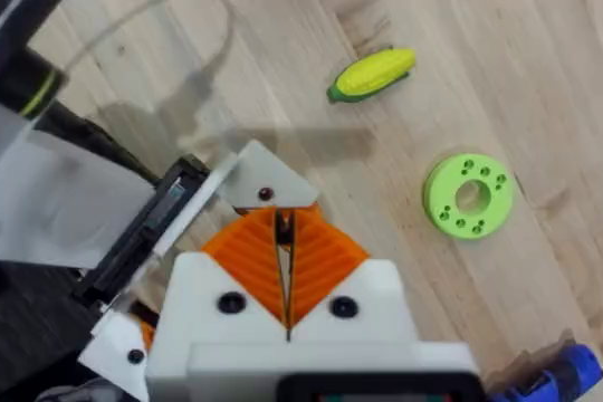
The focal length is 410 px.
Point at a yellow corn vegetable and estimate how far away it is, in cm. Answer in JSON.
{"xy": [373, 74], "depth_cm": 38.3}
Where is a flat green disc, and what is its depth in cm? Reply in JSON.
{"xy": [468, 194], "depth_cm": 43.3}
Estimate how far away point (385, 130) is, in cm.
42.1
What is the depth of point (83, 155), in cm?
18.7
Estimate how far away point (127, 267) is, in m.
0.243
